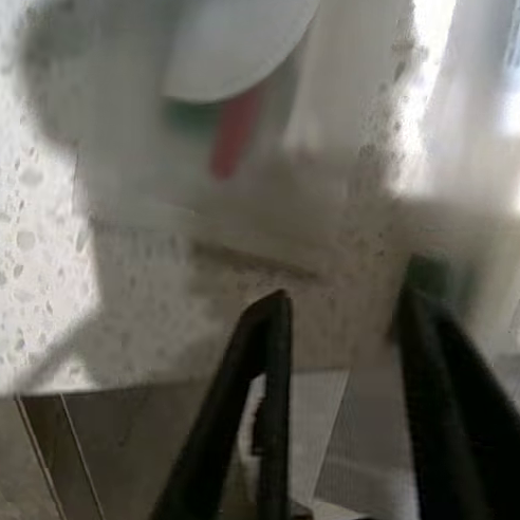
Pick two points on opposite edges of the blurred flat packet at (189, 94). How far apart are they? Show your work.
Real size ≈ 7.1 cm
Edges: (92, 83), (368, 117)
Apparent size = √((368 - 92)² + (117 - 83)²) = 278 px
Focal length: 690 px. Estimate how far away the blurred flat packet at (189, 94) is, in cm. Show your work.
Distance = focal length × real size / apparent size = 690 × 7.1 / 278 = 17.6 cm
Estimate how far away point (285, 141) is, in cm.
17.9
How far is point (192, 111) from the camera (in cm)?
17.7
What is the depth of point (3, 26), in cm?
17.2
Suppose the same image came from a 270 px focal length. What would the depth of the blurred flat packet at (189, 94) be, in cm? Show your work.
Distance = focal length × real size / apparent size = 270 × 7.1 / 278 = 6.9 cm
